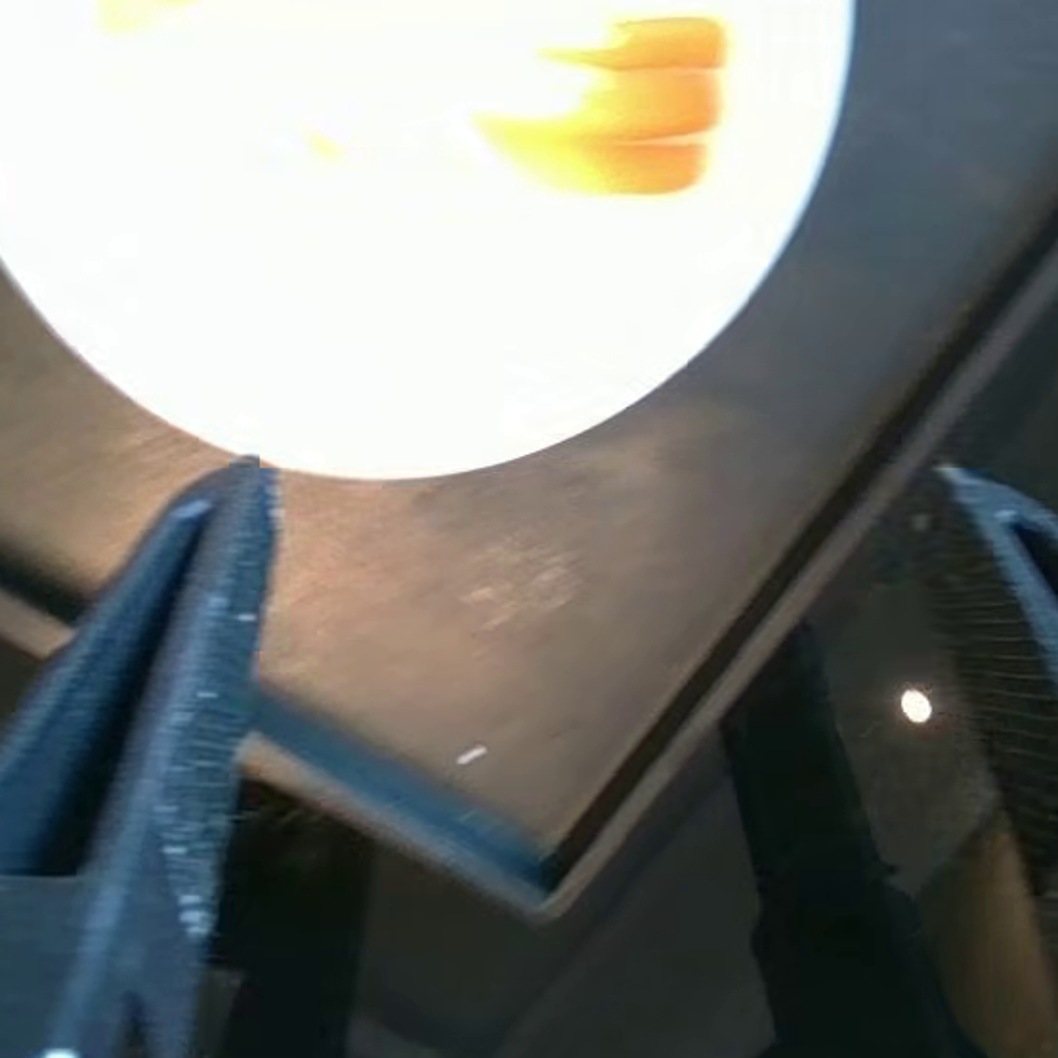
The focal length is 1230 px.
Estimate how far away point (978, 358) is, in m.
0.22
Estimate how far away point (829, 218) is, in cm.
20.7
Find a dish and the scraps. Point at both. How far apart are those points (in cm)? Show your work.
Dish: at (380, 142), depth: about 19.0 cm
Scraps: at (619, 104), depth: about 18.6 cm
Offset in the image plane: about 3.7 cm
Depth offset = 19.0 - 18.6 = 0.4 cm
Total distance = sqrt(offset in the image plane^2 + depth offset^2) = sqrt(3.7^2 + 0.4^2) = 3.7 cm
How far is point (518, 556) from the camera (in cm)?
23.4
